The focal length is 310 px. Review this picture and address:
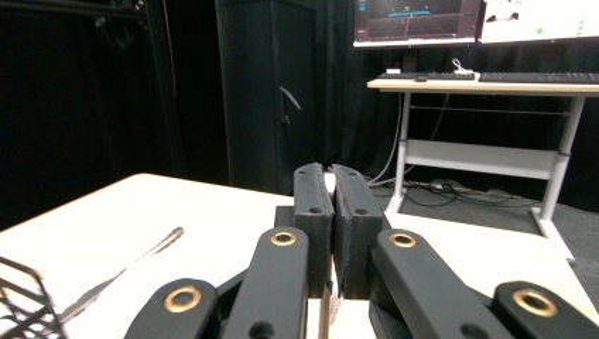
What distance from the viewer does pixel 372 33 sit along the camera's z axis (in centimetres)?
162.5

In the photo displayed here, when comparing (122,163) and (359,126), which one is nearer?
(122,163)

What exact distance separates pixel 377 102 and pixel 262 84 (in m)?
0.783

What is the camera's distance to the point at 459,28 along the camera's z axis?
4.777 feet

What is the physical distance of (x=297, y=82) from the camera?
1.748 meters

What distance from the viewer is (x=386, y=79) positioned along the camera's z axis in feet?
4.679

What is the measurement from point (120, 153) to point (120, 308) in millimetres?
1247

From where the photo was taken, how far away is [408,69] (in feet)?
5.478

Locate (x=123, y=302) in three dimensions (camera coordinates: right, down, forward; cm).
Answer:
(-19.6, 15.0, 34.1)

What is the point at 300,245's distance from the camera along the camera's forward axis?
68mm

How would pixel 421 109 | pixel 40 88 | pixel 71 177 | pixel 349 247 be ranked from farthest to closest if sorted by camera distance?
pixel 421 109 → pixel 71 177 → pixel 40 88 → pixel 349 247

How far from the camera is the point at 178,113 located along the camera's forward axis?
1.541m

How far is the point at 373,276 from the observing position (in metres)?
0.075

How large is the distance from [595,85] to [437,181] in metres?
1.017

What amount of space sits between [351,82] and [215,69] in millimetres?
924

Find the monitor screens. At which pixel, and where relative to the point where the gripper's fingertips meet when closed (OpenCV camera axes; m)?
(416,20), offset (0.575, -0.749, 1.409)

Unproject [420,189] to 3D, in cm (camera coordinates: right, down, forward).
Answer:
(76.1, 12.9, 192.2)

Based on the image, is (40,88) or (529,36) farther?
(529,36)
